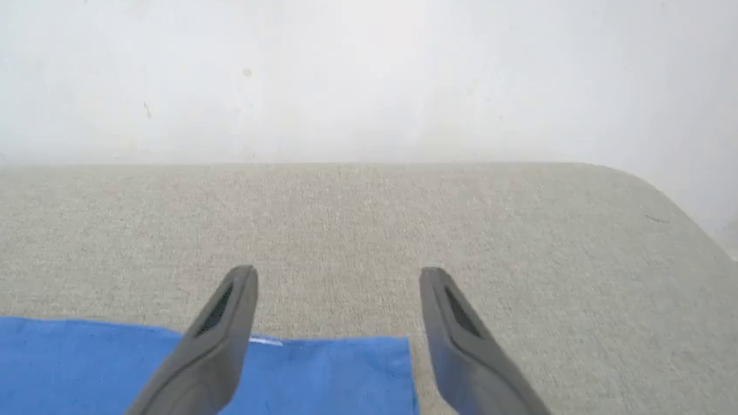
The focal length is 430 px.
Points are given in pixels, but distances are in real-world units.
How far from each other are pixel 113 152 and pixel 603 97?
63.6 centimetres

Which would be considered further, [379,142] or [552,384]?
[379,142]

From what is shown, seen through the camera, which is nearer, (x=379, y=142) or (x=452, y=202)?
(x=452, y=202)

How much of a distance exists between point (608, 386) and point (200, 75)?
1.588ft

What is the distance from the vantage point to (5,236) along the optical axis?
0.301 metres

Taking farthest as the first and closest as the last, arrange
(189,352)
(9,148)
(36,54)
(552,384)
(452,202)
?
(9,148) > (36,54) > (452,202) > (552,384) > (189,352)

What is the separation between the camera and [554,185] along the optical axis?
1.446 feet

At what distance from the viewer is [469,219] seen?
373 mm

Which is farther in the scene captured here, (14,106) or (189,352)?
(14,106)

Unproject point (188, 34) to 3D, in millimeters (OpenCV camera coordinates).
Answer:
(-198, -189, 461)

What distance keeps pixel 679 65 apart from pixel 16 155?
0.850 metres

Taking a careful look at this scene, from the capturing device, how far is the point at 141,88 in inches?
19.37

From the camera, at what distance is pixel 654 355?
0.276m

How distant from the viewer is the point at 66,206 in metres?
0.341

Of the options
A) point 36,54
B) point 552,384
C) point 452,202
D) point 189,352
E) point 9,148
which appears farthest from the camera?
point 9,148

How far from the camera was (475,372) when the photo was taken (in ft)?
0.246

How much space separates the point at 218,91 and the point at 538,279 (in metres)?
0.403

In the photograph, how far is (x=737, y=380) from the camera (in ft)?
0.890

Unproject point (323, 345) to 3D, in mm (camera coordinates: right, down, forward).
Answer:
(-27, 81, 249)

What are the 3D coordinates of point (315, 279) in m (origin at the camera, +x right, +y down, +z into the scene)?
(-0.037, 0.050, 0.292)

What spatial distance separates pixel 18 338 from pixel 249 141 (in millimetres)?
365

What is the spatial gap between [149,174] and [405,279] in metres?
0.271

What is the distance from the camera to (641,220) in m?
0.407
